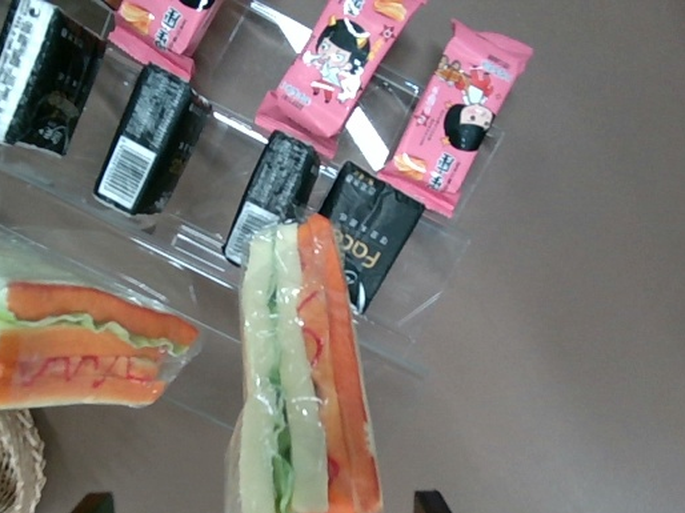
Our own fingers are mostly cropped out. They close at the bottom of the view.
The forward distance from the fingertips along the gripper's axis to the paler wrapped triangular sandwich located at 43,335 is 3.1 centimeters.
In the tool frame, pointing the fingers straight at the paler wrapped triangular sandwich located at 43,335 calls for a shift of 8.2 centimeters left and 4.4 centimeters up.
